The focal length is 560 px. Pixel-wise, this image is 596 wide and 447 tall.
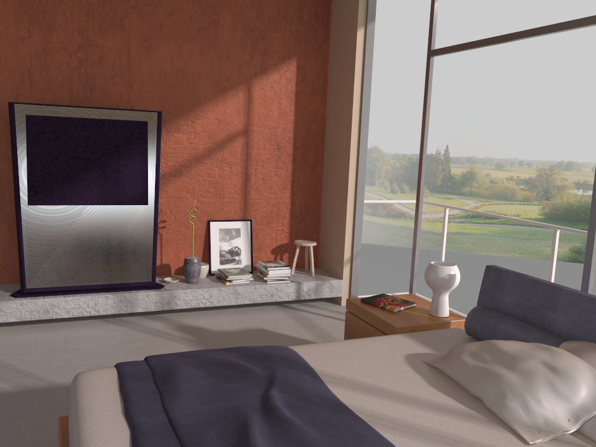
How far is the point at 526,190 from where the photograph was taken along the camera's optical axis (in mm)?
20938

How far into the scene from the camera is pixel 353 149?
554 centimetres

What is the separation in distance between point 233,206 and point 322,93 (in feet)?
5.04

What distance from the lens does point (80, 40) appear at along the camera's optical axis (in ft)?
16.2

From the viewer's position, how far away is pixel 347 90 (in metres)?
5.57

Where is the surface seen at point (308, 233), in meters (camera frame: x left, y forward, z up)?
(-0.11, 6.13, -0.11)

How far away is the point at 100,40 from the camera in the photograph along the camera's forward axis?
5012 millimetres

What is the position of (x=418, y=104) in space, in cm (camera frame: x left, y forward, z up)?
(-463, 2160, 456)

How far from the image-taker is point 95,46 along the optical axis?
5001mm

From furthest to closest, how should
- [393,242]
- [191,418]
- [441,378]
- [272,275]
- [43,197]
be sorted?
[393,242] > [272,275] > [43,197] > [441,378] > [191,418]

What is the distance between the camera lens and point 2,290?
4773mm

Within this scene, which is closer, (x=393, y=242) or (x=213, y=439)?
(x=213, y=439)

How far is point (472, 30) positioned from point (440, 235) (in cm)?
774

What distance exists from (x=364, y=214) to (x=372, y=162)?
2109mm

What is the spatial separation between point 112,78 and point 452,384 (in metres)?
4.03

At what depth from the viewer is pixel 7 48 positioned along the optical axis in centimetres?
473

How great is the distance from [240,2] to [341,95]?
1336 millimetres

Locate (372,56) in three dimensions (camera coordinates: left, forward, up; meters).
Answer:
(-0.72, 5.44, 1.61)

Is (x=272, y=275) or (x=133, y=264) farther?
(x=272, y=275)

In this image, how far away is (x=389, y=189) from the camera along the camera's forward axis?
878 inches

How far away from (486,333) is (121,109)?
3.47 m

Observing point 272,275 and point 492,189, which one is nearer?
point 272,275

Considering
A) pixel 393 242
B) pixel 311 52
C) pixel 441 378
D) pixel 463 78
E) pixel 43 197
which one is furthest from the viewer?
pixel 393 242
